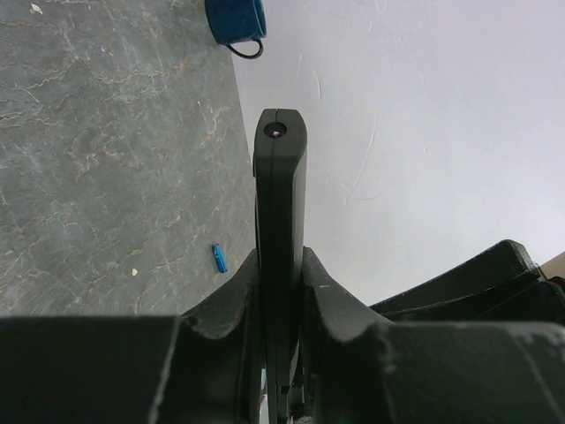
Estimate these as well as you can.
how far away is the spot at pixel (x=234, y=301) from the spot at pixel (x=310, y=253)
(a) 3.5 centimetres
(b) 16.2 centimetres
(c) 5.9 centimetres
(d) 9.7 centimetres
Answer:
c
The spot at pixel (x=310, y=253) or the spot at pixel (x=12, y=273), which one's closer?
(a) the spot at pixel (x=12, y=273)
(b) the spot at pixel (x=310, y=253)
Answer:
b
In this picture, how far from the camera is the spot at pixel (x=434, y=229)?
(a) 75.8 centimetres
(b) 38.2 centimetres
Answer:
a
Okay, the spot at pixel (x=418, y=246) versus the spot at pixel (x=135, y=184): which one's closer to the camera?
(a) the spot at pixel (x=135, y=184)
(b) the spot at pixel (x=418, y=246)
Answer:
a
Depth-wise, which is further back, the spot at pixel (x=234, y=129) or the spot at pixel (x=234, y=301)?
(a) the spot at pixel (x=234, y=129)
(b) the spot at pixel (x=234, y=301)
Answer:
a
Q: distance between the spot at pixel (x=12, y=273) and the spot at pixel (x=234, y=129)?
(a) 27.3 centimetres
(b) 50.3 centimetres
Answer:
b
